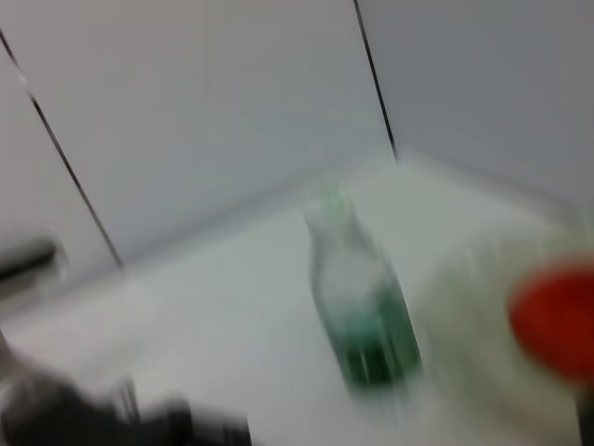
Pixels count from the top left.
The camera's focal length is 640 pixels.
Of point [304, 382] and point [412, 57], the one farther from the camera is point [412, 57].
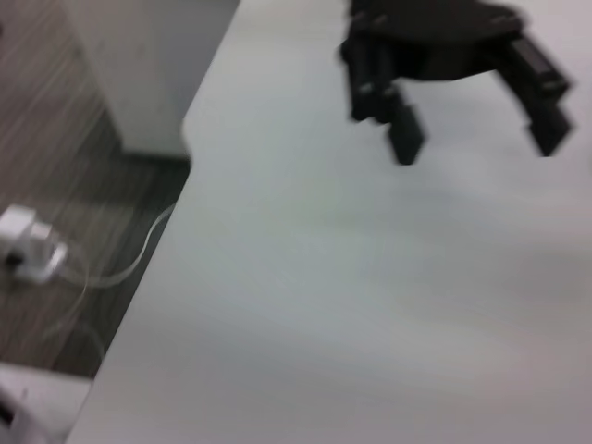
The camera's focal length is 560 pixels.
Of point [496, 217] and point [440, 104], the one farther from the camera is point [440, 104].
